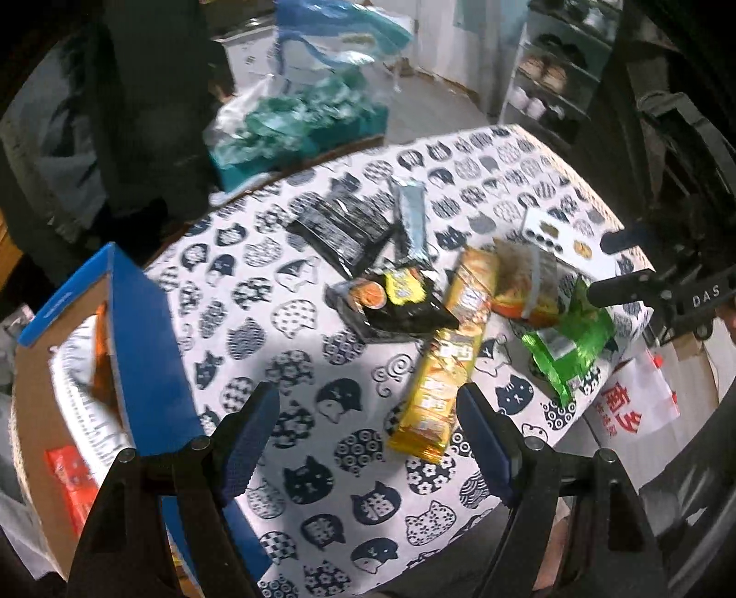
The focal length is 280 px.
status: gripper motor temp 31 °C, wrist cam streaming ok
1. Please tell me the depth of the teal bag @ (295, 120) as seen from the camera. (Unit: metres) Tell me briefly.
0.343 meters.
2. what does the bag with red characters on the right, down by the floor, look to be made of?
thin white plastic
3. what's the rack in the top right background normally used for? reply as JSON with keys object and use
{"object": "rack", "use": "storing shoes"}
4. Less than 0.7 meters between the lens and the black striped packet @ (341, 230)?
yes
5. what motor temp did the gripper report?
The gripper motor reported 31 °C.
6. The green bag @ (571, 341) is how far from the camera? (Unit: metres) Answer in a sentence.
I'd say 0.188 meters.
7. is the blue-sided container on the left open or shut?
It's open, with packets visible inside.
